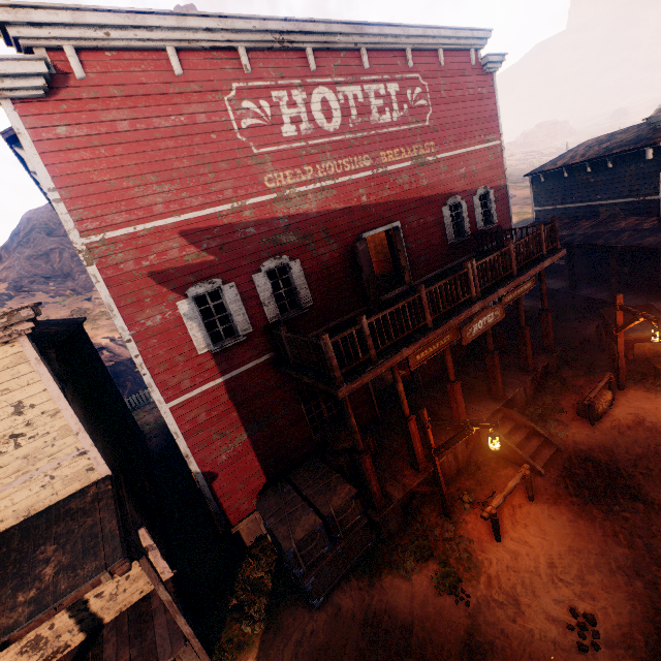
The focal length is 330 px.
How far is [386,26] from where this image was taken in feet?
32.8

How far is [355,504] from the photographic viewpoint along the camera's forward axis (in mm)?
8180

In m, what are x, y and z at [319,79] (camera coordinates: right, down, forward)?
(-0.31, -7.07, 9.30)

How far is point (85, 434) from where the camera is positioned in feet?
23.0

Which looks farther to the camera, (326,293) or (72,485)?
(326,293)

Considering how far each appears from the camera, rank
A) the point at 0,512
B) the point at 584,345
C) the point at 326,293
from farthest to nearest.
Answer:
the point at 584,345 > the point at 326,293 > the point at 0,512

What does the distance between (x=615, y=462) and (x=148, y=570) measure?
446 inches

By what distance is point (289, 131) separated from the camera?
8.96m

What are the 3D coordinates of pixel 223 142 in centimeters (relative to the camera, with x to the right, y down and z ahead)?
(-261, -461, 808)

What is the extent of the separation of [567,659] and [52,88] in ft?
45.5

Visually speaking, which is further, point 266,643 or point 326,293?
point 326,293

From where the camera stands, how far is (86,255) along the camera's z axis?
6.80 metres

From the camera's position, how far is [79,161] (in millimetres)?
6621

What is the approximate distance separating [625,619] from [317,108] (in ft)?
43.3

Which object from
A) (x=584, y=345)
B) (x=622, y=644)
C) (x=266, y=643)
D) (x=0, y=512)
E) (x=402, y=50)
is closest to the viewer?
(x=622, y=644)

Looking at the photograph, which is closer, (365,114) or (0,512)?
(0,512)

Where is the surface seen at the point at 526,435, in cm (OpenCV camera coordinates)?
(590, 316, 996)

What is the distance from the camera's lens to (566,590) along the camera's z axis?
21.4ft

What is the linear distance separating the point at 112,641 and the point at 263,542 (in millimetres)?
3758

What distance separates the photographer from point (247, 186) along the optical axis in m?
8.50

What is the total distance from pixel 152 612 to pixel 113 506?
309cm

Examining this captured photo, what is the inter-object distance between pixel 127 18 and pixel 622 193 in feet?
63.4

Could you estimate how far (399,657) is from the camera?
20.7ft
